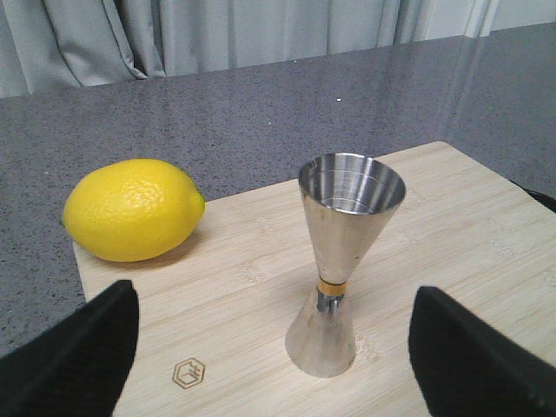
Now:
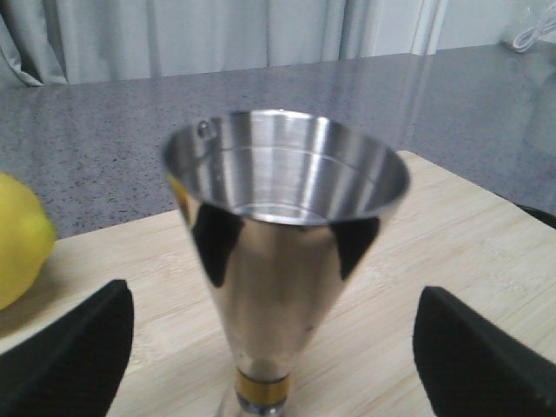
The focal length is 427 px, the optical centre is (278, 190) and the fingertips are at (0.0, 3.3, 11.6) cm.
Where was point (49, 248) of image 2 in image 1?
[202, 213]
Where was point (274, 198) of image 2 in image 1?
[343, 195]
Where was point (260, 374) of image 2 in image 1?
[331, 280]
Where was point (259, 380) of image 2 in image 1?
[330, 283]
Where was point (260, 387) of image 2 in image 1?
[330, 287]
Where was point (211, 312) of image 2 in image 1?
[293, 255]
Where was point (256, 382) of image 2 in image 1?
[329, 284]
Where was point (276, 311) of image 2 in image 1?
[342, 247]
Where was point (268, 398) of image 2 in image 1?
[334, 293]
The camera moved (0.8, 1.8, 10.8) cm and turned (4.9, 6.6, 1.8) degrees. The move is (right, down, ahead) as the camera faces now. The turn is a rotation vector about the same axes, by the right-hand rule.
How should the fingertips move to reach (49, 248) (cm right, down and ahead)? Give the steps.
In image 1: (202, 213)
Lens distortion: small
Corrected for the turn = (202, 213) rotated by (-4.9, -6.6, -1.8) degrees = (150, 254)
Disparity in x = 150 - 49 = 101 px
Pixels from centre = 150 - 278 = -128 px
Depth = (focal length * move right - pixels from centre * move ahead) / disparity = (427 * 0.8 - (-128) * 10.8) / 101 = (341.6 - (-1382.4)) / 101 = 1724 / 101 = 17.1 cm
Right of the camera = (x - centre x) * depth / focal length = (49 - 278) * 17.1 / 427 = -9.2 cm
Down from the camera = (y - centre y) * depth / focal length = (248 - 190) * 17.1 / 427 = 2.3 cm
Offset = (right, down, depth) - fingertips = (-9.2, 2.3, 17.1) - (0.0, 3.3, 11.6) = (-9.2, -1.0, 5.5) cm
Between the fingers? no
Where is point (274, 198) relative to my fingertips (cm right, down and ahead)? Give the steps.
In image 1: (343, 195)
Lens distortion: small
Corrected for the turn = (343, 195) rotated by (-4.9, -6.6, -1.8) degrees = (294, 230)
Disparity in y = 230 - 198 = 32 px
Pixels from centre = 230 - 190 = 40 px
Depth = (focal length * move down - pixels from centre * move ahead) / disparity = (427 * 1.8 - 40 * 10.8) / 32 = (768.6 - 432) / 32 = 336.6 / 32 = 10.5 cm
Right of the camera = (x - centre x) * depth / focal length = (274 - 278) * 10.5 / 427 = -0.1 cm
Down from the camera = (y - centre y) * depth / focal length = (198 - 190) * 10.5 / 427 = 0.2 cm
Offset = (right, down, depth) - fingertips = (-0.1, 0.2, 10.5) - (0.0, 3.3, 11.6) = (-0.1, -3.1, -1.1) cm
Between the fingers? no
